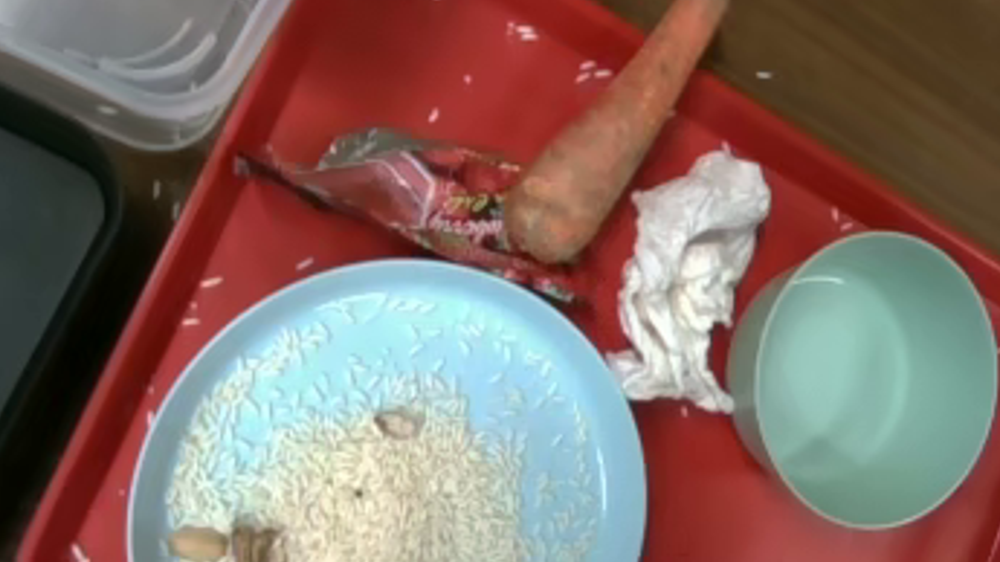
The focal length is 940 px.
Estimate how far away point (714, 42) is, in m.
0.40
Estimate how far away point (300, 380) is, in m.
0.33
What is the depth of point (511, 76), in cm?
36.2
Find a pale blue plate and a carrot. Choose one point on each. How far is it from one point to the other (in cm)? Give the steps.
Pale blue plate: at (401, 317), depth: about 34.4 cm
Carrot: at (569, 192), depth: about 33.7 cm
Difference across the image: about 7.6 cm
Depth difference = 34.4 - 33.7 = 0.7 cm
Total distance = sqrt(difference across the image^2 + depth difference^2) = sqrt(7.6^2 + 0.7^2) = 7.6 cm
